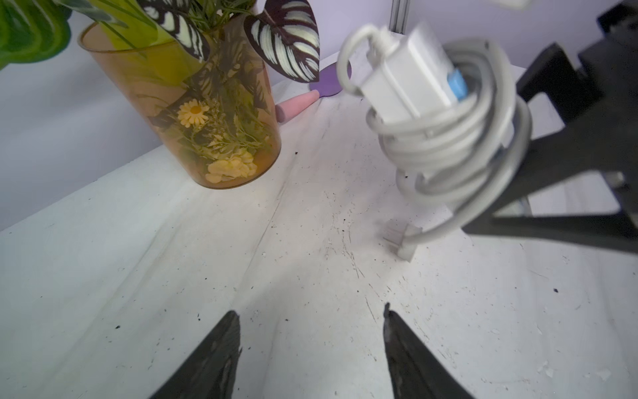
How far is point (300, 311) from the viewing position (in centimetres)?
20.6

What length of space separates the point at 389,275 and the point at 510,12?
55.0cm

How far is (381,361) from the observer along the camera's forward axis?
0.587ft

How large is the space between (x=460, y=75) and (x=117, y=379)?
12.93 inches

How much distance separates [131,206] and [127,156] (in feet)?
0.353

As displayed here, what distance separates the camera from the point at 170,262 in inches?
9.79

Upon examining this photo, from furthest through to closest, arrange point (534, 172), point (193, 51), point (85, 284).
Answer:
point (85, 284) → point (193, 51) → point (534, 172)

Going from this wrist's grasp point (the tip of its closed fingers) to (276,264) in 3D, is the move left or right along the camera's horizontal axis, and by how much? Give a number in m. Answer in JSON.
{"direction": "left", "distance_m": 0.040}

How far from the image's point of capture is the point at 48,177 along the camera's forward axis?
1.037 feet

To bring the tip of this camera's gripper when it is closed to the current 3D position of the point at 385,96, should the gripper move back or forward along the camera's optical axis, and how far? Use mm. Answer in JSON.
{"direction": "forward", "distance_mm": 21}

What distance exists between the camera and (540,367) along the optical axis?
0.548 ft

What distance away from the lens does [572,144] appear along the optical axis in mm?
86

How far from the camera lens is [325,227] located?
10.01 inches

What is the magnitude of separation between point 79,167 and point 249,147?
0.274 meters

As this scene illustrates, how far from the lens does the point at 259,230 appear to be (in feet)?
0.856

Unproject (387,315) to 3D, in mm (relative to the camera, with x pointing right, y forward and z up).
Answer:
(65, 197, -98)

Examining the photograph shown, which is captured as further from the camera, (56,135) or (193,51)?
(56,135)

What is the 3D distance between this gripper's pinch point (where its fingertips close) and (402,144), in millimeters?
94

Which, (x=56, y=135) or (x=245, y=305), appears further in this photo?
(x=56, y=135)

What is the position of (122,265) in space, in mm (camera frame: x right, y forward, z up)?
(-215, 252, -73)

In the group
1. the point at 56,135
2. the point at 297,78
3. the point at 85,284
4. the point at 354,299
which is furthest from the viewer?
the point at 56,135

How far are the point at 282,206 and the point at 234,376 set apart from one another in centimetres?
19.6

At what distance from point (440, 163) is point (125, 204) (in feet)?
1.233

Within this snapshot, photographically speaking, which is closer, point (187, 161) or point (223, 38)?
point (223, 38)

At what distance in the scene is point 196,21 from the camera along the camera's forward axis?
16.0 cm

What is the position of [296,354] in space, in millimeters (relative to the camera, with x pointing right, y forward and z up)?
(-15, 187, -123)

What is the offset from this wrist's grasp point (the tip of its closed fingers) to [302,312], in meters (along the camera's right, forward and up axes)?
(-0.011, 0.110, -0.049)
